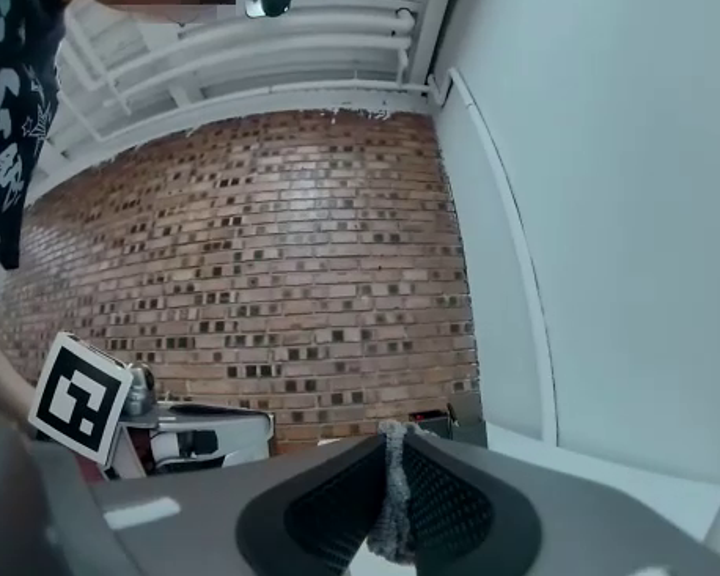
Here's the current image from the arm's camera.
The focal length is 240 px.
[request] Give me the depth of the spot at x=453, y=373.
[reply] 82.6 cm
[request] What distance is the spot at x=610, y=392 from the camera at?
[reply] 27.6 cm
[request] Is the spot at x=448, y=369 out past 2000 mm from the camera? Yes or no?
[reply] No
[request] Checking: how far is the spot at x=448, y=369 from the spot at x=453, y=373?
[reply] 2.7 cm
